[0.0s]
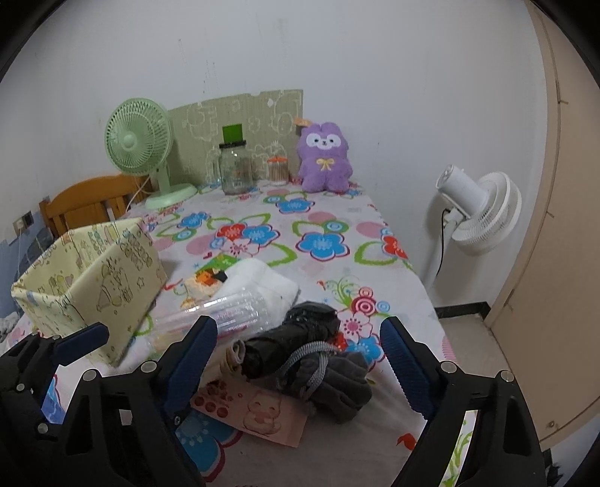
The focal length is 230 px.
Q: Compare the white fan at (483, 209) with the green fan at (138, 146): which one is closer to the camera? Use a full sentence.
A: From the camera's viewpoint, the closer of the white fan at (483, 209) and the green fan at (138, 146) is the green fan.
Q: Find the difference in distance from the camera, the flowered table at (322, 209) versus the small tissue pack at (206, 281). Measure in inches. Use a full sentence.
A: The range offset of the flowered table at (322, 209) beyond the small tissue pack at (206, 281) is 8.6 inches.
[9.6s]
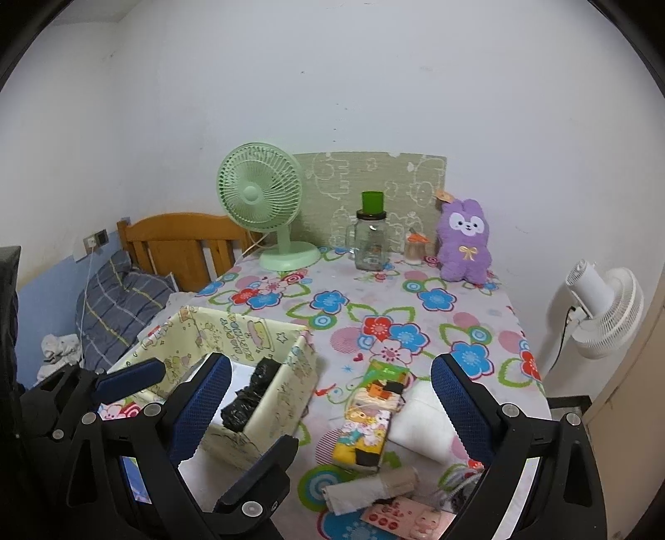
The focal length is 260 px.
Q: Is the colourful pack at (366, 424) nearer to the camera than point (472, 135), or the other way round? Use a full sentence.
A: Between point (472, 135) and the colourful pack at (366, 424), the one more in the foreground is the colourful pack at (366, 424).
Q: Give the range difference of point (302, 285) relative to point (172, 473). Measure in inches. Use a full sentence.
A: The range offset of point (302, 285) beyond point (172, 473) is 20.9 inches.
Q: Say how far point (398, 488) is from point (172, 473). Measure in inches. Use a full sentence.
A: The actual distance between point (398, 488) and point (172, 473) is close to 8.9 inches.
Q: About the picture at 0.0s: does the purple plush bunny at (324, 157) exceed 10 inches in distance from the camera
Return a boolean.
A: True
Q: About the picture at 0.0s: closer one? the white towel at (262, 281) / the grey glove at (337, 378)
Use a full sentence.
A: Weighing the white towel at (262, 281) against the grey glove at (337, 378) for camera distance, the nearer is the grey glove.
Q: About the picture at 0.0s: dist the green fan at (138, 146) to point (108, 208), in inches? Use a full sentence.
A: The vector from the green fan at (138, 146) to point (108, 208) has a length of 20.8 inches.
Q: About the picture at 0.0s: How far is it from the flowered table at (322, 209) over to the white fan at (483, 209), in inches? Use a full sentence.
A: Measured in 3D, the distance from the flowered table at (322, 209) to the white fan at (483, 209) is 18.5 inches.
